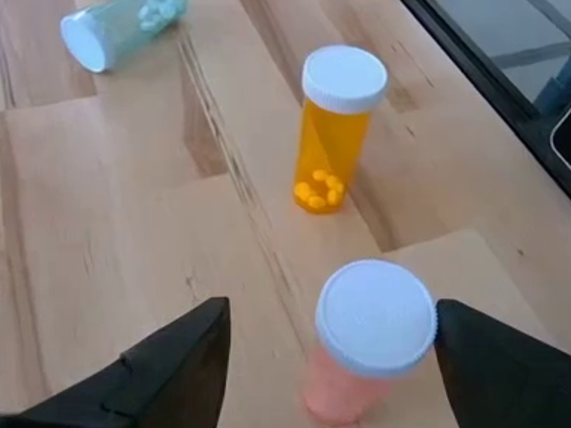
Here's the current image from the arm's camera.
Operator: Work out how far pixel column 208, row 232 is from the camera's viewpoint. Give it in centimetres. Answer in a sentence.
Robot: Pixel column 208, row 232 sits about 18.7 cm away.
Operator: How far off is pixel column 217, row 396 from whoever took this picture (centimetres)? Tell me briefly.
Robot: Close to 9.2 cm.
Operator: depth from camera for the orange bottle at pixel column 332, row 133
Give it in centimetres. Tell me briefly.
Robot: Maybe 16.3 cm.
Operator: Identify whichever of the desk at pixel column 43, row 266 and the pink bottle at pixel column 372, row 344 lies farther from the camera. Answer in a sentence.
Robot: It would be the desk.
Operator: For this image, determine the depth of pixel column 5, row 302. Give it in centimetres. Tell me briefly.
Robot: 16.5 cm.
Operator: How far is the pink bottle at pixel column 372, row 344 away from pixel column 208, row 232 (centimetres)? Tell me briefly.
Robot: 10.0 cm or so.
